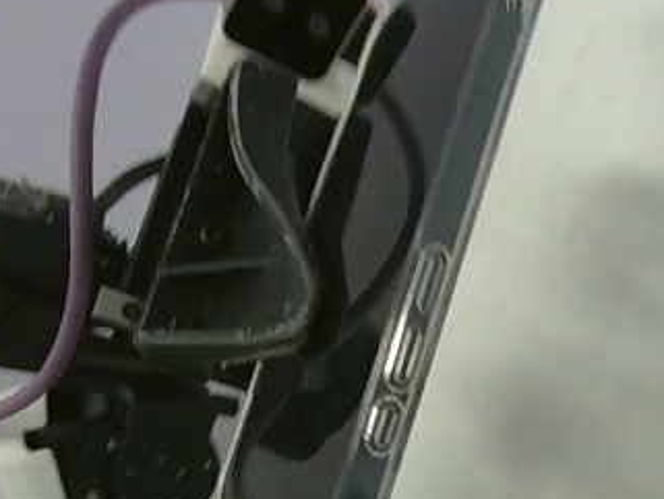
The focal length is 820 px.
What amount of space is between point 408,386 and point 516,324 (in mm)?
269

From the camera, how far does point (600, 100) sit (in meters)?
0.378

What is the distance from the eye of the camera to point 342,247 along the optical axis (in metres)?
0.177

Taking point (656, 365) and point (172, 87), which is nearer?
point (656, 365)

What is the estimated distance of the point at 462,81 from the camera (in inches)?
6.04

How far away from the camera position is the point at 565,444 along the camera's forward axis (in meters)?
0.359

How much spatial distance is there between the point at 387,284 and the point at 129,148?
502 millimetres

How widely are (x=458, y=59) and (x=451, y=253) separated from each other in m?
0.038

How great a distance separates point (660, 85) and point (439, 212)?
0.784 feet

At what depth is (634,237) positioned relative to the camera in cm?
34.4

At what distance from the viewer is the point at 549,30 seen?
423mm

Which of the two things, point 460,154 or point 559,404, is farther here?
point 559,404

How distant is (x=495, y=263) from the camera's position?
42.8 centimetres

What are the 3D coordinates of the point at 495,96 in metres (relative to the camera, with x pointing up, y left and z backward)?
(0.028, -0.030, -0.152)

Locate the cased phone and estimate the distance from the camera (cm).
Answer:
(387,324), 14.9 cm

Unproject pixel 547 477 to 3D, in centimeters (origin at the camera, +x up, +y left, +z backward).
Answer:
(-10.6, -10.1, -36.6)

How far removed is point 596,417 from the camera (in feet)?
1.131

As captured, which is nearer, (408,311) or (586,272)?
(408,311)
